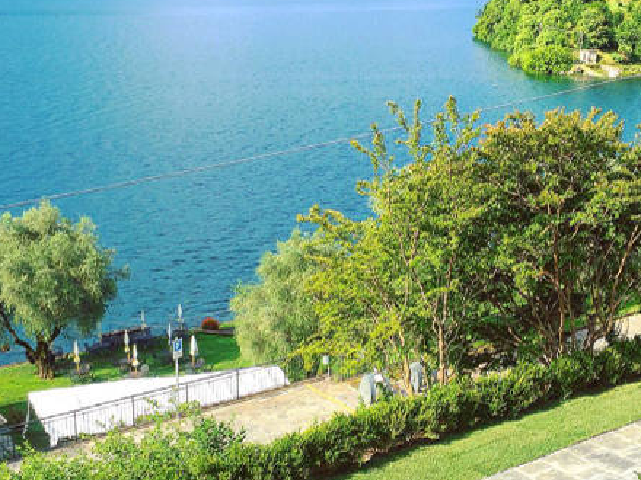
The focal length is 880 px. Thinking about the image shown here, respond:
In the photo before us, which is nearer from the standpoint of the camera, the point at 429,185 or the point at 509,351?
the point at 429,185

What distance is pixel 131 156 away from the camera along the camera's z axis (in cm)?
5255

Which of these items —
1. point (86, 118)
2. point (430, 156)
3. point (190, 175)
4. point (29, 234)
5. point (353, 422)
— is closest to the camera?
point (353, 422)

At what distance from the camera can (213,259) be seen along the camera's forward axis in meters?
39.6

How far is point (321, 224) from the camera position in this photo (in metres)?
16.5

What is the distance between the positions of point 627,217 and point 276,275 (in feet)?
44.0

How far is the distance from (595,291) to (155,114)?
5018cm

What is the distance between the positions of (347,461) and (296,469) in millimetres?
995

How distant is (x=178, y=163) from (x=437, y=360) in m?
36.2

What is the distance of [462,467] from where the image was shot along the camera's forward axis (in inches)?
525

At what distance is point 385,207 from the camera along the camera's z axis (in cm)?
1546

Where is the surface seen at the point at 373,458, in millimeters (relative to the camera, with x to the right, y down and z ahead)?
(865, 3568, 14040)

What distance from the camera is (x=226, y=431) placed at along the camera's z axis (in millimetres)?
13481

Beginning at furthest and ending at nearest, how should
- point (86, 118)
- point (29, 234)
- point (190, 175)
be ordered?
point (86, 118), point (190, 175), point (29, 234)

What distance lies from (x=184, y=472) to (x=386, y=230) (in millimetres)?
5617

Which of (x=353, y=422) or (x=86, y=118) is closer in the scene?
(x=353, y=422)

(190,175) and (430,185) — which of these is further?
(190,175)

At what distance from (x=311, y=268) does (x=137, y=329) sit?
8524mm

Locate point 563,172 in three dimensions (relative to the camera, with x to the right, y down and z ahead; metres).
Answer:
(4.33, -1.21, 15.44)

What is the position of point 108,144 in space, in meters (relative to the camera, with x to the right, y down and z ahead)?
(-12.86, -5.77, 54.90)

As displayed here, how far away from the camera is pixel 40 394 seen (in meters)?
20.3

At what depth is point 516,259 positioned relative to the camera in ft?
50.7

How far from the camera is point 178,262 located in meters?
39.5
